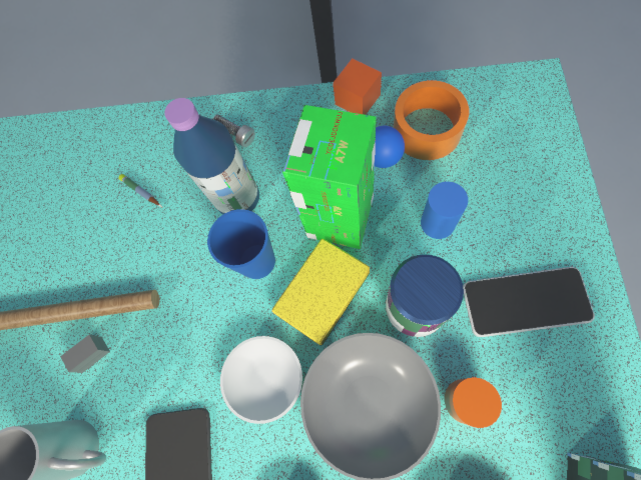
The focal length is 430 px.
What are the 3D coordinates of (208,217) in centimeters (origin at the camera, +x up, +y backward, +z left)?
(3.2, -61.4, 15.8)

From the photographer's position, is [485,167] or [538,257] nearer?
[538,257]

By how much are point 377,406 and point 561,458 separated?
8.08 inches

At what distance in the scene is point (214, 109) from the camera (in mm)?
674

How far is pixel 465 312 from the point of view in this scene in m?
0.536

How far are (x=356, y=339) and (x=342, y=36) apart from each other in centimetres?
155.5

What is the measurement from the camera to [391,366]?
51.6 cm

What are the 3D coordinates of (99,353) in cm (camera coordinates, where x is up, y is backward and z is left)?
(-14.4, -54.9, 27.9)

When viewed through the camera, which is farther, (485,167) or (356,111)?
(356,111)

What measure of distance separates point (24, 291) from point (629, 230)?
1597 mm

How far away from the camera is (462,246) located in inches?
22.20

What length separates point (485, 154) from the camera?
603mm

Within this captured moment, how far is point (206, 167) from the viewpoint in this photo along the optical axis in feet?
1.559

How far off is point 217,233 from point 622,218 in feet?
4.599

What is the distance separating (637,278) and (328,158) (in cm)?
134.4

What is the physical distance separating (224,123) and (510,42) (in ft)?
4.786

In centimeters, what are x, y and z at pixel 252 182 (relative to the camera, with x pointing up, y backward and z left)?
(7.7, -58.0, 9.0)

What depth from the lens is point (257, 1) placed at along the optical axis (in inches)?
72.96

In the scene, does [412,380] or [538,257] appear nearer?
[412,380]

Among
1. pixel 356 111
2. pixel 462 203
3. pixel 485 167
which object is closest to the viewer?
pixel 462 203

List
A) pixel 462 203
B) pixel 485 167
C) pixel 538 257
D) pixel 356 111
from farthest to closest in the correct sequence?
1. pixel 356 111
2. pixel 485 167
3. pixel 538 257
4. pixel 462 203

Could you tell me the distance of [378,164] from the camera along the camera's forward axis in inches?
22.90

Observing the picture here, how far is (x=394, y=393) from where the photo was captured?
1.674ft
